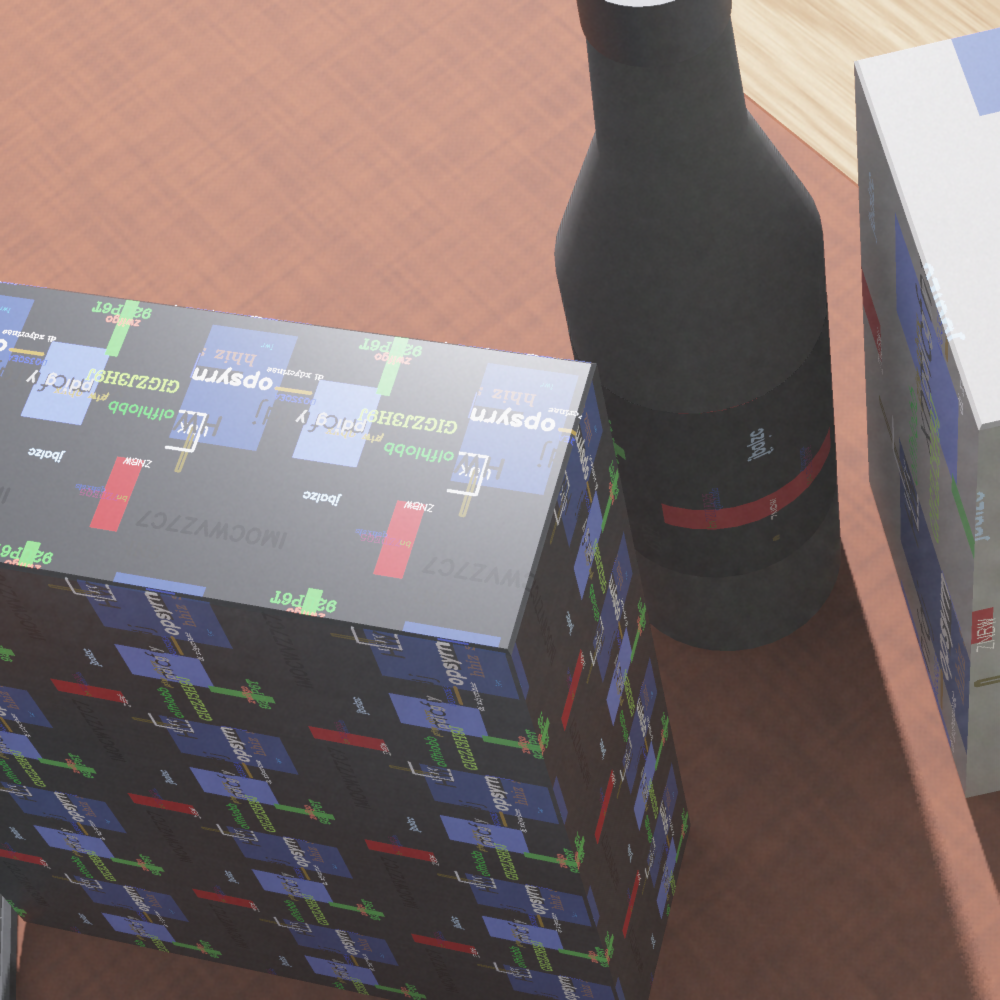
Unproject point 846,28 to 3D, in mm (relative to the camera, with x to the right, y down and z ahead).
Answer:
(238, -324, 1647)

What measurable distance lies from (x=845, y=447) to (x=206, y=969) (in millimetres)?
223

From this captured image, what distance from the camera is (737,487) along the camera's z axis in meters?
0.56

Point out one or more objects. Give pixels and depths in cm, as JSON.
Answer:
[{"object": "bottle", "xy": [703, 328], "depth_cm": 51.4}]

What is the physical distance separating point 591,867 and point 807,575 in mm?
145

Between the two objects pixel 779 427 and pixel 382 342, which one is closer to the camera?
pixel 382 342

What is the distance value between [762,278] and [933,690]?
0.505 feet

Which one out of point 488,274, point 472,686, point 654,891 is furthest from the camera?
point 488,274

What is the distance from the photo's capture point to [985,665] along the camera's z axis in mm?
542

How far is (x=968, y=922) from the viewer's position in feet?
1.92

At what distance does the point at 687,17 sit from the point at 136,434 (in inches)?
5.11

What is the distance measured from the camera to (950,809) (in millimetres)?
602

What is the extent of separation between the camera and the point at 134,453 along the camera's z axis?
43.8cm

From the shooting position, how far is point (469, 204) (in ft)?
2.38

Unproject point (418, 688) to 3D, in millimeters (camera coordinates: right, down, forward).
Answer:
(-15, 34, 428)

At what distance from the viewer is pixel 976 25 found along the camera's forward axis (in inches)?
64.22

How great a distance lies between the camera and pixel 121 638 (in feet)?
1.46

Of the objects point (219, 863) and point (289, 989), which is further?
point (289, 989)
